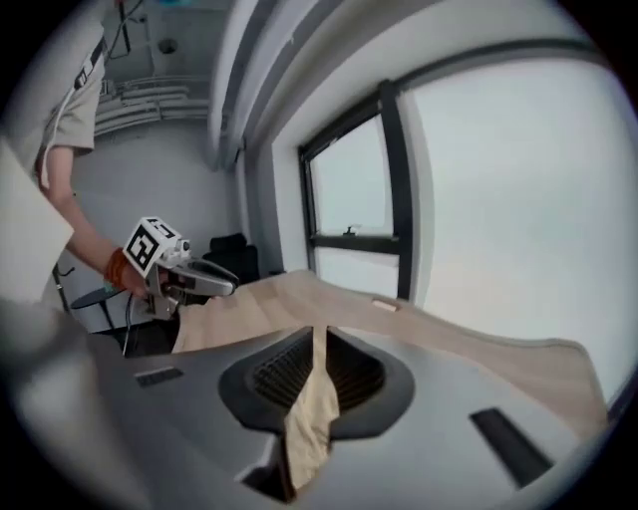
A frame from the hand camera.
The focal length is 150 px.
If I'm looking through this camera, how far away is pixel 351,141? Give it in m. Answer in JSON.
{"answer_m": 0.875}

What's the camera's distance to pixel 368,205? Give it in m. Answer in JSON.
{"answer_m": 0.930}

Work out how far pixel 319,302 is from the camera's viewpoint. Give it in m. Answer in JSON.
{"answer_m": 0.585}

